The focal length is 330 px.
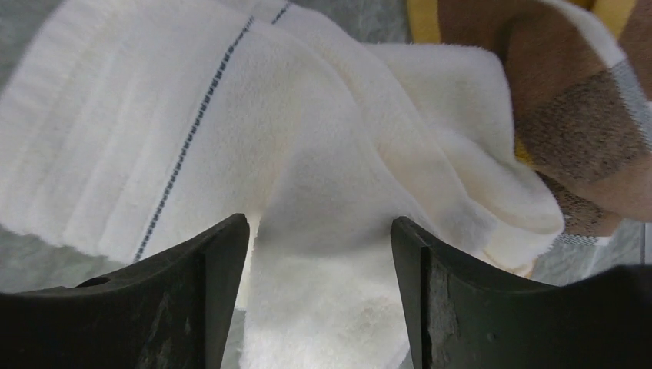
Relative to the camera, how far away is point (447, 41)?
0.180 meters

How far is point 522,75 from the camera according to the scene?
159mm

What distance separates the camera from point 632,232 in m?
0.256

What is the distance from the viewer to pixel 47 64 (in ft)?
0.479

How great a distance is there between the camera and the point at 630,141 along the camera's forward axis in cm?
14.5

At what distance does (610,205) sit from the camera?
0.166 m

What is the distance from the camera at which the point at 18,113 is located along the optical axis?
0.148 metres

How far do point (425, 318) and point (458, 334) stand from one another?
0.084 ft

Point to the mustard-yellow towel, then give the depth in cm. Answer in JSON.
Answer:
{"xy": [585, 115], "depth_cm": 14.2}

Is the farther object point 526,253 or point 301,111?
point 526,253

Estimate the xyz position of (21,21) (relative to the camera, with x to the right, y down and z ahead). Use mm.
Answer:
(-134, -70, 143)

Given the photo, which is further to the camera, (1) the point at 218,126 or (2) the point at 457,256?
(1) the point at 218,126

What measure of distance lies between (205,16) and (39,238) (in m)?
0.137

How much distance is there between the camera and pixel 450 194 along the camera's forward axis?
15.1 cm

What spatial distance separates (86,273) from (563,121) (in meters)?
0.246

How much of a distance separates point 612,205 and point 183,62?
0.216m

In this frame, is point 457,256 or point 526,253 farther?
point 526,253

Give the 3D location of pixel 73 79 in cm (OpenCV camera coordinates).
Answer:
(-11.6, -4.6, 14.8)
